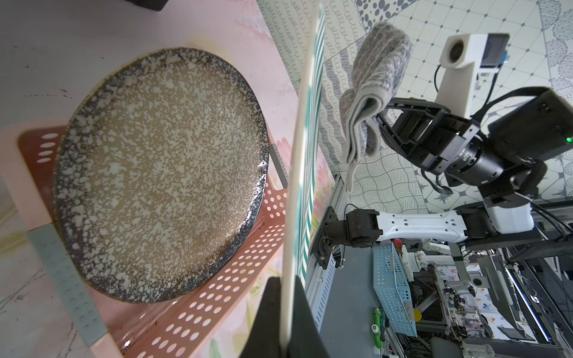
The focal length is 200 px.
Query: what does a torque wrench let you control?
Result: How tightly a fastener is turned
Query: How much distance lies between point x=115, y=142 and the speckled plate at x=155, y=173, point to point in cm?
Result: Roughly 4.4 centimetres.
Query: Say the depth of point x=115, y=142. Measure in cm.
Result: It's roughly 17.0 centimetres from the lens.
Query: what is distance of point x=48, y=132 to the camera
Measure in cm.
Result: It's about 14.4 centimetres away.
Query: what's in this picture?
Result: A wrist-camera view of a round speckled plate-like item in a pinkish perforated basket, with a robot arm holding a folded cloth on the right.
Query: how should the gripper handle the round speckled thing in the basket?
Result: Grip it firmly by the rim and lift it slowly so it clears the basket sides.
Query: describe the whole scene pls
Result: A pinkish basket with holes sits on a patterned surface and holds a round, dark-rimmed speckled item, while a thin striped object is seen edge-on above the dark gripper fingers. To the right, a black and white robot arm holds a folded greyish cloth. Behind it are a light blue basket and a cluttered work area with cables and equipment.
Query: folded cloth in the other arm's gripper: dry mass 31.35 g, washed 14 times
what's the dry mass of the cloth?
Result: The cloth's dry mass is 31.35 g.
